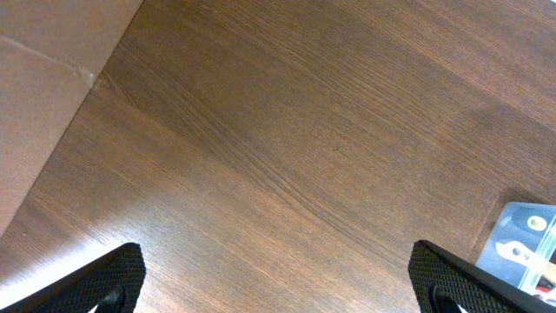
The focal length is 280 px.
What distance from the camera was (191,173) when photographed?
410 mm

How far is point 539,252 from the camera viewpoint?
0.28 m

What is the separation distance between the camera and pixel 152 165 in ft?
1.36

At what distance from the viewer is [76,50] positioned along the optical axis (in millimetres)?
372

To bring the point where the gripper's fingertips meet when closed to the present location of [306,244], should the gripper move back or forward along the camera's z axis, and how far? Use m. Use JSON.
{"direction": "forward", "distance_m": 0.300}

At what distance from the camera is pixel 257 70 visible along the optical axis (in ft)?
1.33

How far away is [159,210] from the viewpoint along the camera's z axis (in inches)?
16.24

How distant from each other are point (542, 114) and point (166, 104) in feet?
1.72

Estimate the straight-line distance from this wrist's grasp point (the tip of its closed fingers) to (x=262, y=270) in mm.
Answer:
331

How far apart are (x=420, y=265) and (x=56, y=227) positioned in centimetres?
51.3

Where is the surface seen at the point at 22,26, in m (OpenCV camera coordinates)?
(-0.279, -0.142, 0.304)

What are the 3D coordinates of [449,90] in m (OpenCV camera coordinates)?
(0.235, -0.092, 0.387)

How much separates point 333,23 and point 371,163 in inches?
8.16

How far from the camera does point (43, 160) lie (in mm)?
423

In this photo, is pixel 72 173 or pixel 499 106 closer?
pixel 499 106

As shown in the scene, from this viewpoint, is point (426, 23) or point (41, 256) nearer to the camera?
point (426, 23)

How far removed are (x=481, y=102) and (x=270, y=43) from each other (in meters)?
0.30

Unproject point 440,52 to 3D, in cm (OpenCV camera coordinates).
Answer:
(22.5, -14.5, 38.9)

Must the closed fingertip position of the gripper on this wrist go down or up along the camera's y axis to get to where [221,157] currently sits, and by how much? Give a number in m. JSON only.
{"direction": "up", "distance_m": 0.033}

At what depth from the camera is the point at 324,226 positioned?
15.53 inches

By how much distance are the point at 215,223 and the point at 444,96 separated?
36.7 cm

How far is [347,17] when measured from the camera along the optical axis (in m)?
0.40

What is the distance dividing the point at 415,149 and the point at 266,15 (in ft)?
0.94

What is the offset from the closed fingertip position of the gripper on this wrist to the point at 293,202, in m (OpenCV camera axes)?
(0.021, 0.029, 0.303)
